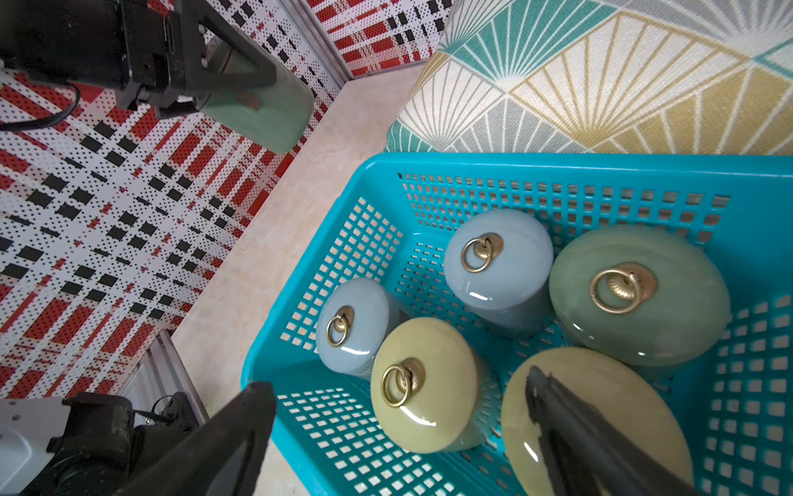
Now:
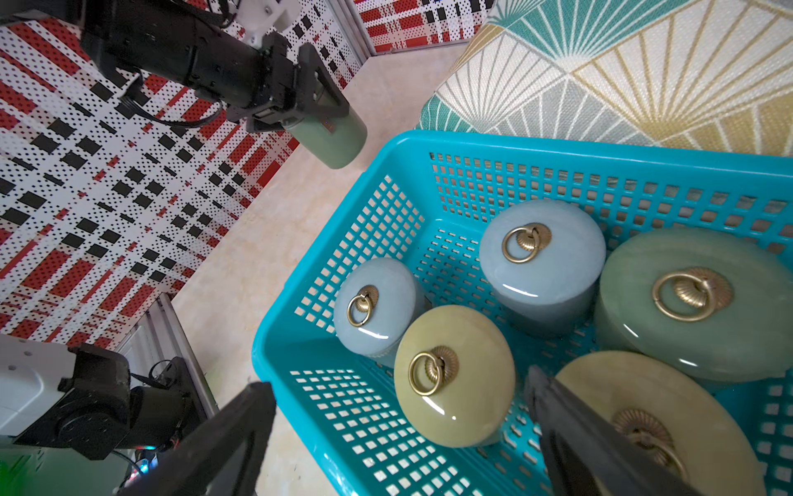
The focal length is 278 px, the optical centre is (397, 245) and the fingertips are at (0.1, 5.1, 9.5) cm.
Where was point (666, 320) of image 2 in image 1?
[604, 314]
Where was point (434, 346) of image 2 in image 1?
[403, 358]
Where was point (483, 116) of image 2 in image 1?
[440, 136]
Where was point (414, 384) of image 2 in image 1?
[386, 397]
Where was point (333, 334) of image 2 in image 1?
[318, 355]
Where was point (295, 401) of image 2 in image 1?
[281, 424]
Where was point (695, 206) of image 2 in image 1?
[630, 203]
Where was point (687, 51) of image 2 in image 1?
[602, 67]
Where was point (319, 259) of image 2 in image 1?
[300, 284]
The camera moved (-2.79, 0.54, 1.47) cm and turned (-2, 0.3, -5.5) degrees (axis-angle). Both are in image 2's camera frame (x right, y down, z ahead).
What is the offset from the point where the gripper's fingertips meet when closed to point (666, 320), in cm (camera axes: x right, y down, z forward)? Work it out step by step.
Same point in image 1: (604, 314)
Lens distortion: small
Corrected for the turn = (604, 314) rotated by (2, -0.3, 5.5) degrees = (593, 323)
Disparity in x = 593 − 666 = -73 px
Pixels from centre = 593 − 397 = 196 px
Depth = (focal length × move right − pixels from centre × move ahead) ÷ disparity = (278 × (-2.79) − 196 × 1.47) ÷ (-73) = (-775.62 − 288.12) ÷ (-73) = -1063.74 ÷ (-73) = 14.6 cm
Right of the camera ≈ 14.2 cm
Down from the camera ≈ 3.7 cm
From the fingertips = (right, down, depth) − fingertips = (14.2, 3.7, 14.6) − (0.1, 5.1, 9.5) = (14.1, -1.4, 5.1) cm
Would the fingertips close on that exact spot? no
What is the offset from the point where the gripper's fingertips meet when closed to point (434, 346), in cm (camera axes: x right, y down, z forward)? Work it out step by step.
Same point in image 1: (403, 358)
Lens distortion: small
Corrected for the turn = (403, 358) rotated by (2, -0.3, 5.5) degrees = (391, 347)
Disparity in x = 391 − 434 = -43 px
Pixels from centre = 391 − 397 = -6 px
Depth = (focal length × move right − pixels from centre × move ahead) ÷ disparity = (278 × (-2.79) − (-6) × 1.47) ÷ (-43) = (-775.62 − (-8.82)) ÷ (-43) = -766.8 ÷ (-43) = 17.8 cm
Right of the camera ≈ 2.4 cm
Down from the camera ≈ 6.0 cm
From the fingertips = (right, down, depth) − fingertips = (2.4, 6.0, 17.8) − (0.1, 5.1, 9.5) = (2.3, 0.9, 8.3) cm
Would the fingertips close on that exact spot? no
